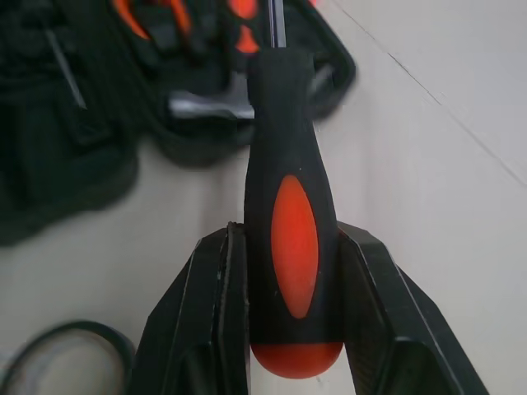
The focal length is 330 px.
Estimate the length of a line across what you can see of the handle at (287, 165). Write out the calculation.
True span ≈ 8.5 cm
Opposite edges: (282, 49), (298, 376)
Apparent span = √((298 - 282)² + (376 - 49)²) = 327 px
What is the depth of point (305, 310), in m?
0.073
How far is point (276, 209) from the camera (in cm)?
7.8
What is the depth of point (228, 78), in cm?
20.8
